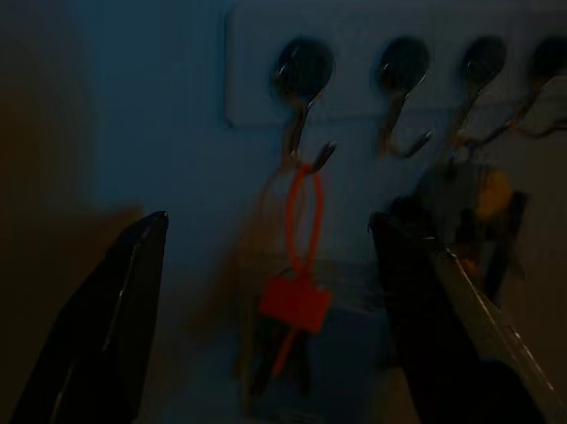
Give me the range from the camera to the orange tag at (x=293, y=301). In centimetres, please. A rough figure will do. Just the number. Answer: 13
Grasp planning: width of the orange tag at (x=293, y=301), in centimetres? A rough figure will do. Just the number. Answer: 2
